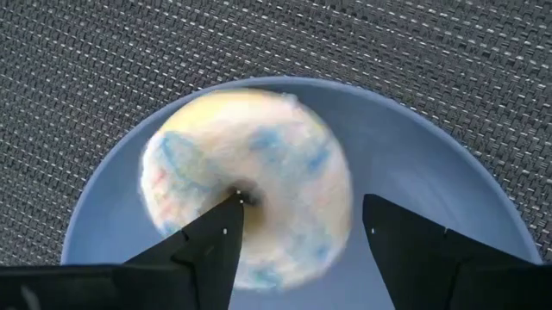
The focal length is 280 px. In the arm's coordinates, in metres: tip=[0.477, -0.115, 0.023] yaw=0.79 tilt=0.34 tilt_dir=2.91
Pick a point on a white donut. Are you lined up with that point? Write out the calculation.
White donut: pixel (250, 176)
Going straight down, the gripper lands at: (304, 204)
Gap right in the picture ~ -0.018 m
Gap up in the picture ~ 0.013 m
Picture right, in the arm's axes = (cos(yaw), sin(yaw)) = (cos(0.79), sin(0.79)) = (0.704, 0.710)
Picture up, in the arm's axes = (-sin(yaw), cos(yaw)) = (-0.710, 0.704)
Move = gap right * picture right + gap up * picture up = -0.018 * (0.704, 0.710) + 0.013 * (-0.710, 0.704) = (-0.022, -0.004) m
Goal = tip + move = (0.477, -0.115) + (-0.022, -0.004) = (0.455, -0.119) m
Length of the move = sqrt((-0.022)**2 + (-0.004)**2) = 0.022 m
Lined up (within 0.02 m)? 0.022 >= 0.02, so no
